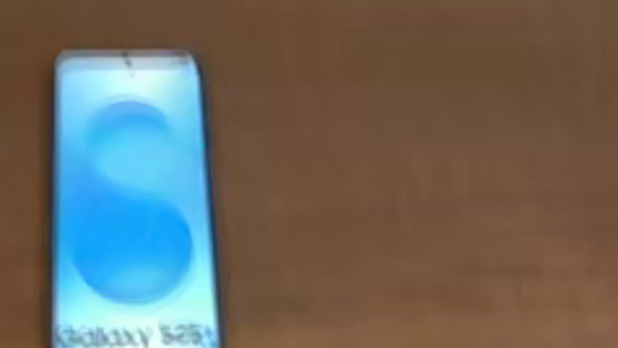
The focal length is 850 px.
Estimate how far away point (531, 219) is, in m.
0.42
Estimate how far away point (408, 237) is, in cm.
41.1
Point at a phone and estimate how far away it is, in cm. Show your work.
Pixel: (133, 279)
Endpoints: (55, 212), (211, 212)
Span in pixels = 211 − 55 = 156 px
Actual span ≈ 7.2 cm
Depth = focal length × actual span ÷ span in pixels = 850 × 7.2 ÷ 156 = 39.2 cm
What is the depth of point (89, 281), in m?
0.38
